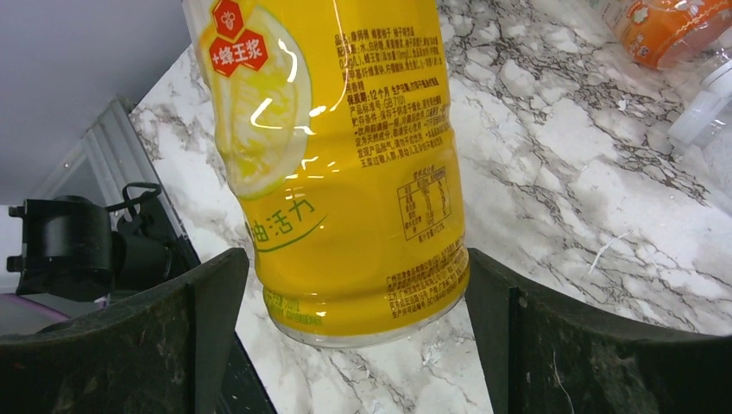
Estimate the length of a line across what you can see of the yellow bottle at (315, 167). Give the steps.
Actual span ≈ 6.2 cm
Edge pixels: (228, 179), (454, 149)
Apparent span = √((454 - 228)² + (179 - 149)²) = 228 px
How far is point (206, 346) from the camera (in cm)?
11.1
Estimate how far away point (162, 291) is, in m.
0.099
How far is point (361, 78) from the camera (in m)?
0.085
